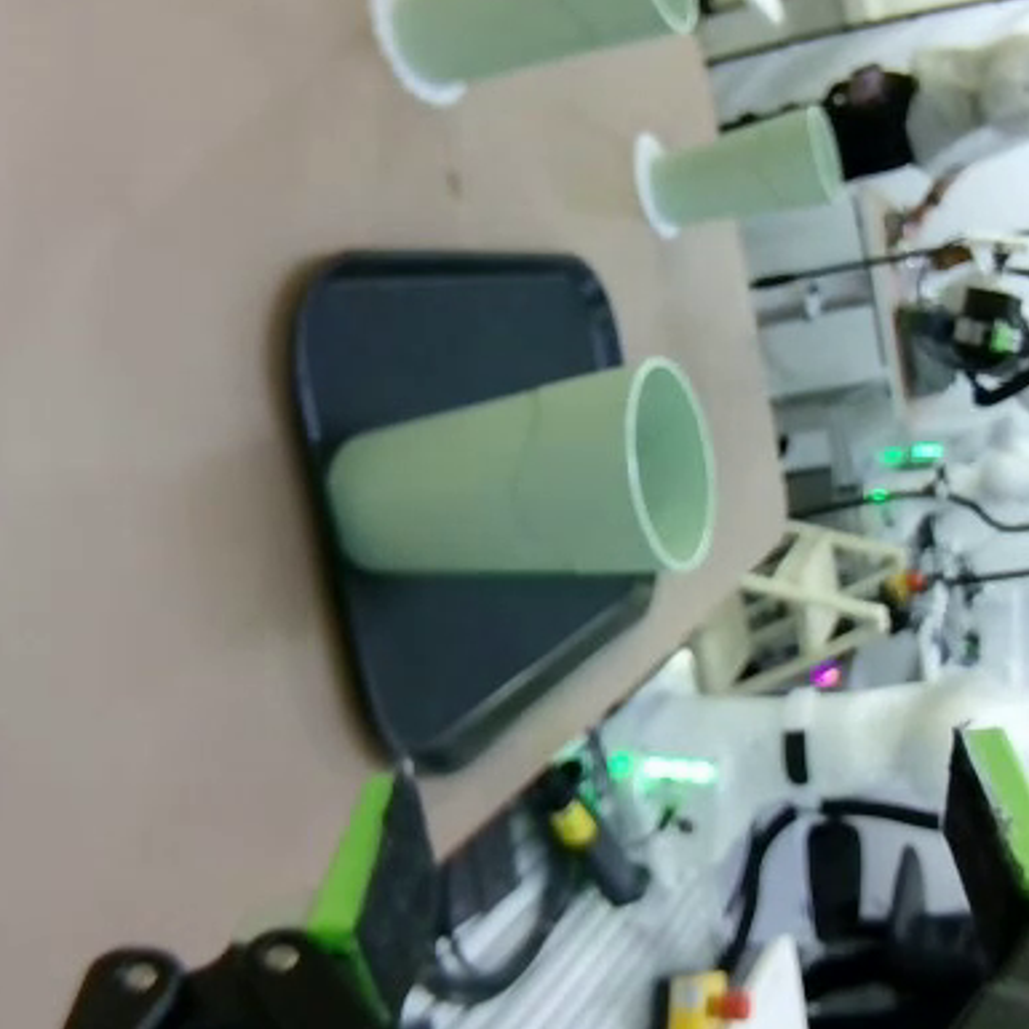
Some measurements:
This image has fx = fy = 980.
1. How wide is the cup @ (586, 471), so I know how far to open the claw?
About 7.3cm, judging by the image.
